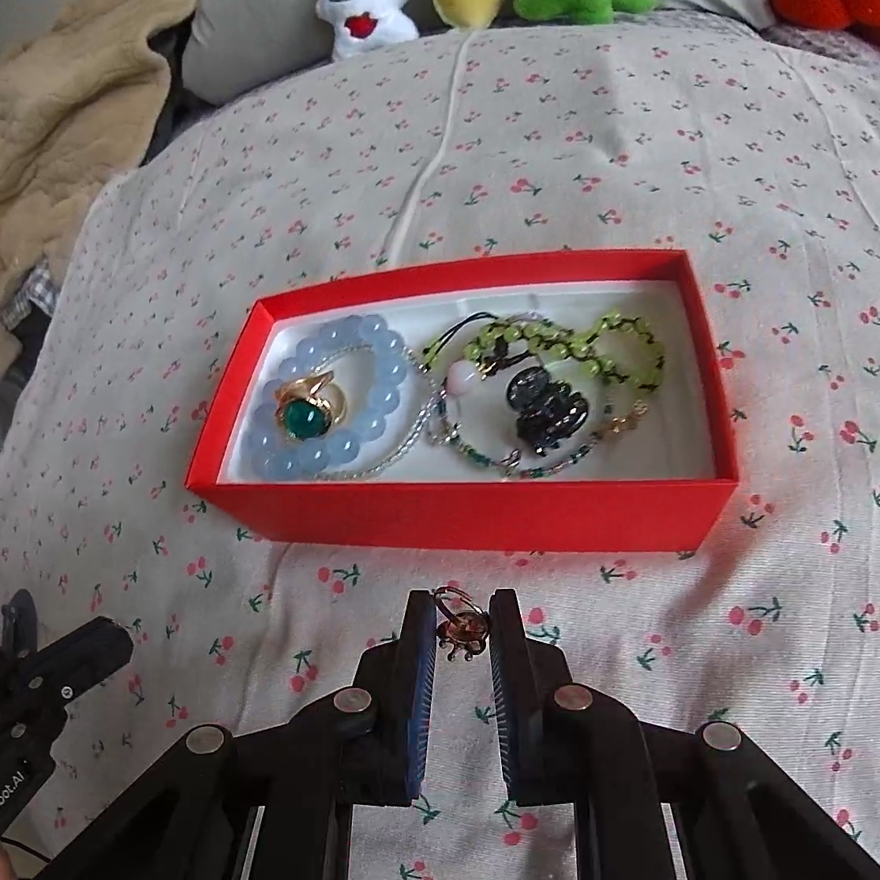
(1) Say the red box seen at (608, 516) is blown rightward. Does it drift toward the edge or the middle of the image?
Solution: the edge
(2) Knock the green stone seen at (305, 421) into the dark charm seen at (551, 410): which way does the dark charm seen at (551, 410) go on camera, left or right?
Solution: right
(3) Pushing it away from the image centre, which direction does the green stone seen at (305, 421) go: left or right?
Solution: left
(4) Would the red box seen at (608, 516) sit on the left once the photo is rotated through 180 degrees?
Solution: yes
